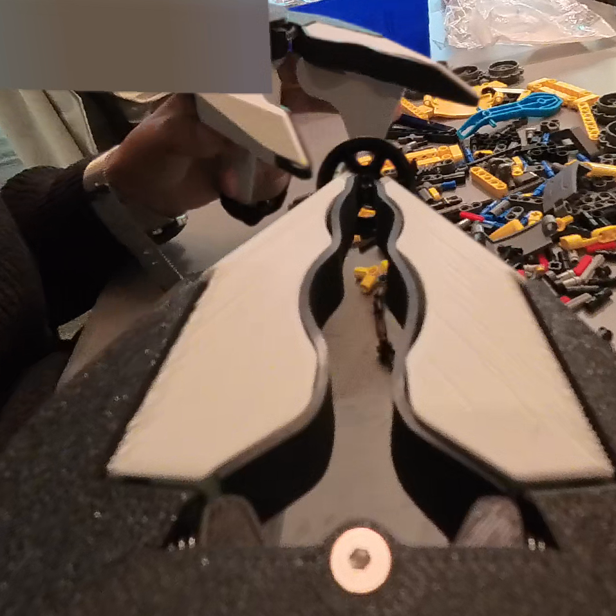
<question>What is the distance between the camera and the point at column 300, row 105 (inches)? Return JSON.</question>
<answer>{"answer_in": 11.6}</answer>
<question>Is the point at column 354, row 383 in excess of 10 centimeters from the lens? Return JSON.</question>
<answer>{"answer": true}</answer>
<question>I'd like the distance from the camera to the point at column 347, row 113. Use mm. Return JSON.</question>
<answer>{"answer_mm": 275}</answer>
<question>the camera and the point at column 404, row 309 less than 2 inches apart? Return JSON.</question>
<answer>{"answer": false}</answer>
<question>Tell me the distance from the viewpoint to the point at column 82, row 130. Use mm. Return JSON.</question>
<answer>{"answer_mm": 1127}</answer>
